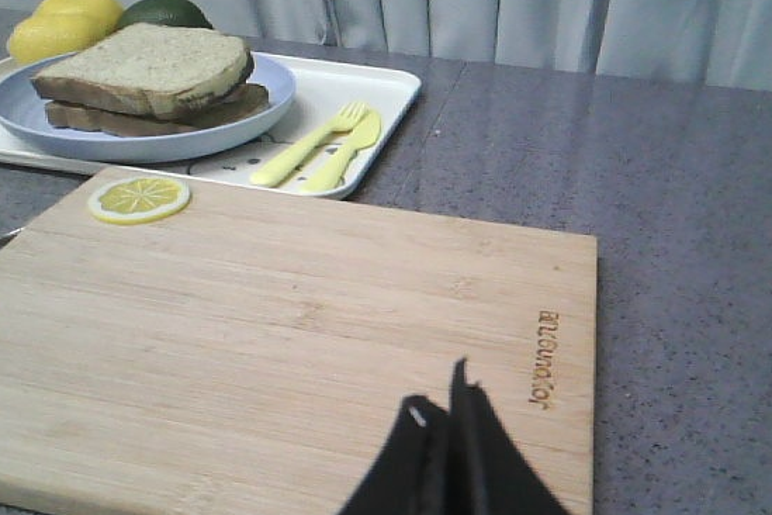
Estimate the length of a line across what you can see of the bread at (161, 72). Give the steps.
Physical span ≈ 14.9 cm
Endpoints: (52, 63), (245, 79)
Apparent span = √((245 − 52)² + (79 − 63)²) = 194 px
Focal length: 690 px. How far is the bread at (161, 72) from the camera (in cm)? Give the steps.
Distance = focal length × physical span / apparent span = 690 × 14.9 / 194 = 53.0 cm
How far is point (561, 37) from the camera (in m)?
0.730
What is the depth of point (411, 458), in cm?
9.0
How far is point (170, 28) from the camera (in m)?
0.563
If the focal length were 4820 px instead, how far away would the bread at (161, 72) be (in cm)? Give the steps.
Distance = focal length × physical span / apparent span = 4820 × 14.9 / 194 = 370.2 cm
